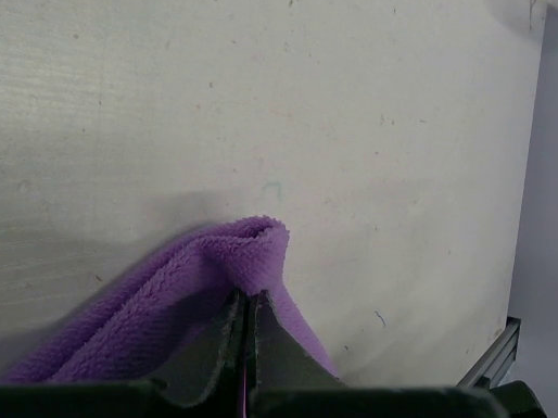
Comparing pixel 449,274 and pixel 271,161, the smaller distance from the camera belongs to pixel 271,161.
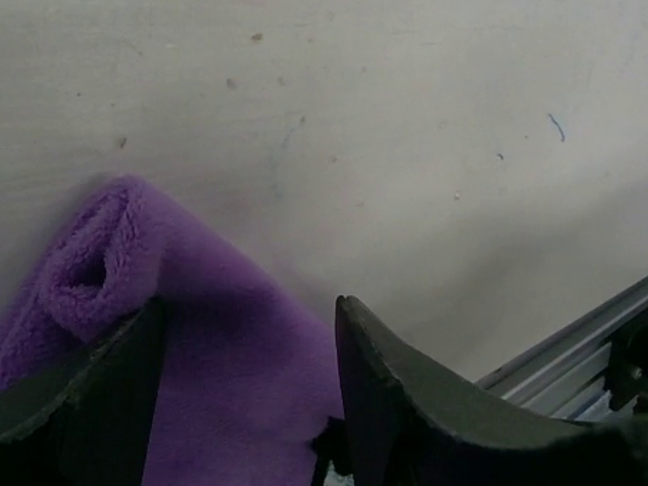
Comparing pixel 201,379 and pixel 486,56, the smaller distance from the camera belongs to pixel 201,379.
